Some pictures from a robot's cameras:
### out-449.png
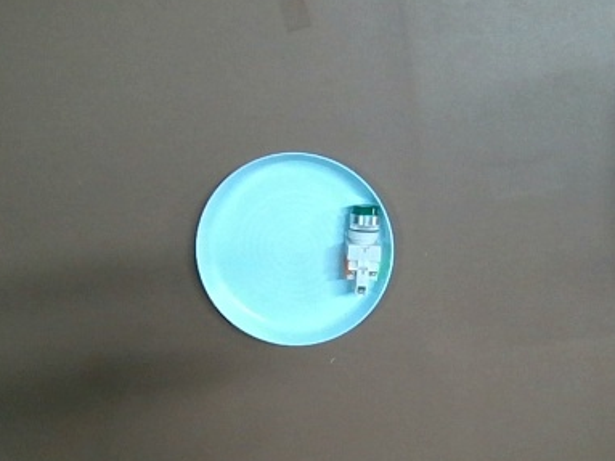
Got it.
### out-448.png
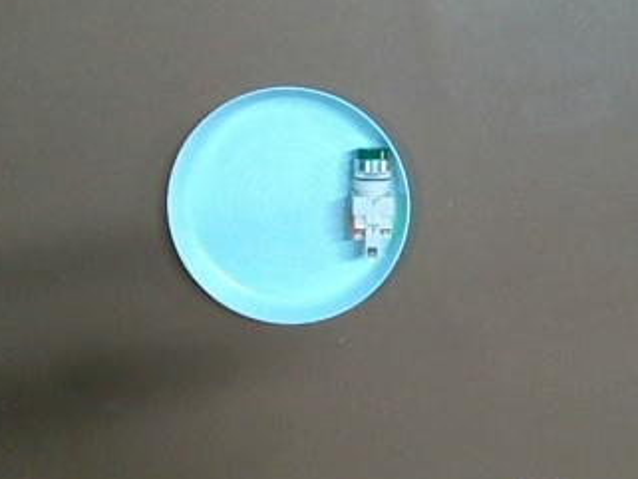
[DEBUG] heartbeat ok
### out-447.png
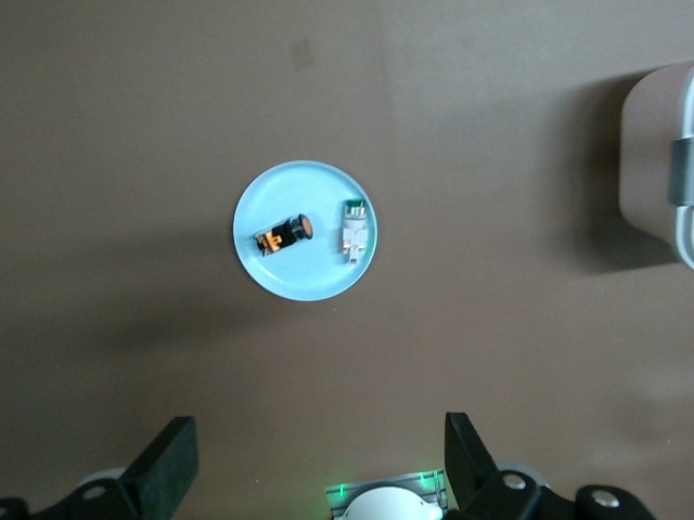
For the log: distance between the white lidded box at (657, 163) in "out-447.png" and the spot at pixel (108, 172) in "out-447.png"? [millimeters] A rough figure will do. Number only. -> 637
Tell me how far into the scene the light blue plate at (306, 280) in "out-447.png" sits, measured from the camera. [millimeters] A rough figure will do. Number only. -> 577
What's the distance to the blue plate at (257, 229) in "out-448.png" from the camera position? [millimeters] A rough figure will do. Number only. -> 608
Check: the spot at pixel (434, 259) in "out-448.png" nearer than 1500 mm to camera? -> Yes.
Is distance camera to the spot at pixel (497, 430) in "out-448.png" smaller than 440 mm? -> No.
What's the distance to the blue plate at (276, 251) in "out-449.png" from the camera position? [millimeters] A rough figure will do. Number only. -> 599
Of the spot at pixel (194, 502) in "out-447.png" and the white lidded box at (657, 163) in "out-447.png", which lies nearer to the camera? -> white lidded box at (657, 163) in "out-447.png"
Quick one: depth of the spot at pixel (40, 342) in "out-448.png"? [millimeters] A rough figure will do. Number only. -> 635
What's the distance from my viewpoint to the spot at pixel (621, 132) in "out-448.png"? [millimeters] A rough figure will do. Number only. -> 586
